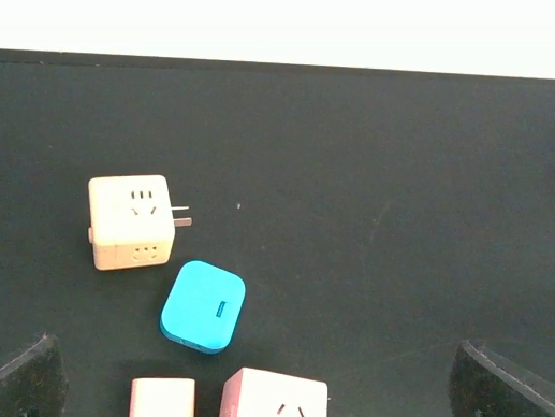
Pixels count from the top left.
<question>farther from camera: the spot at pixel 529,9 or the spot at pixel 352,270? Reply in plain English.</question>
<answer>Looking at the spot at pixel 529,9 and the spot at pixel 352,270, the one further back is the spot at pixel 529,9.</answer>
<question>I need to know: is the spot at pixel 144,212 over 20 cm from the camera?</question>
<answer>Yes.</answer>
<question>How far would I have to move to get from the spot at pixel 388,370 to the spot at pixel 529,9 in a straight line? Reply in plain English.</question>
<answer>Measured point to point, the spot at pixel 388,370 and the spot at pixel 529,9 are 58.0 cm apart.</answer>
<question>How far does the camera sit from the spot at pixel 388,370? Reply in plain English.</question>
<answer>The photo places the spot at pixel 388,370 at a depth of 36.4 cm.</answer>
